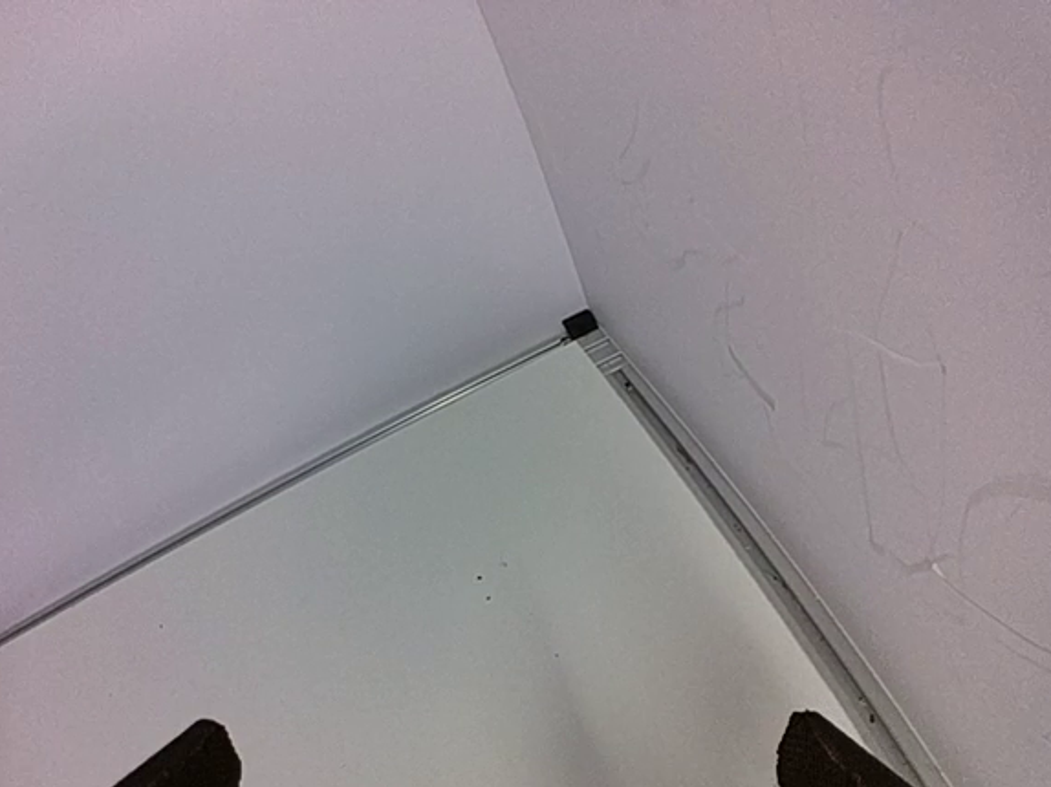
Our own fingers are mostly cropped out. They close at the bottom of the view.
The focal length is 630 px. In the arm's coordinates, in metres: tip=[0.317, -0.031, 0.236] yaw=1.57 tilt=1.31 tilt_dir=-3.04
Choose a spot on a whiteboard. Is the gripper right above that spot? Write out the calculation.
Whiteboard: at (482, 650)
Spot straight below the gripper: below the picture
Offset right in the picture ≈ -0.108 m
Offset up in the picture ≈ 0.163 m
Picture right, in the arm's axes = (cos(yaw), sin(yaw)) = (cos(1.57), sin(1.57)) = (0.001, 1.000)
Picture up, in the arm's axes = (-sin(yaw), cos(yaw)) = (-1.000, 0.001)
Move = offset right × picture right + offset up × picture up = -0.108 × (0.001, 1.000) + 0.163 × (-1.000, 0.001) = (-0.163, -0.108) m
Goal = tip + move = (0.317, -0.031) + (-0.163, -0.108) = (0.154, -0.139) m
Length of the move = √((-0.163)² + (-0.108)²) = 0.196 m
Lined up (within 0.02 m)? 0.196 ≥ 0.02, so no
